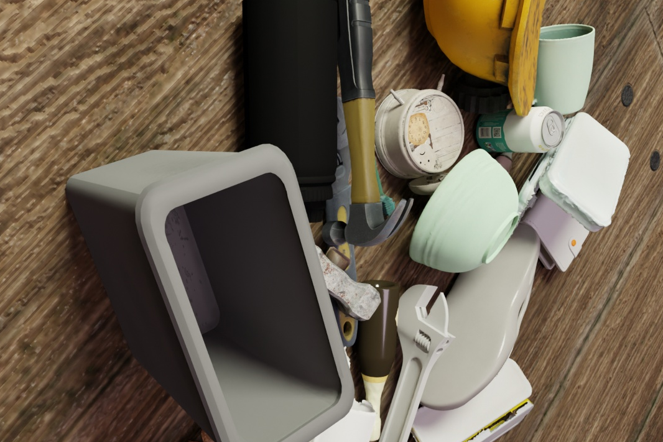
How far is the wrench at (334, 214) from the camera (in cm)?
61.7
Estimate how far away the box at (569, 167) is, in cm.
74.0
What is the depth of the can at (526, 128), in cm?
70.9
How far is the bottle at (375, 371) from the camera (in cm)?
65.4
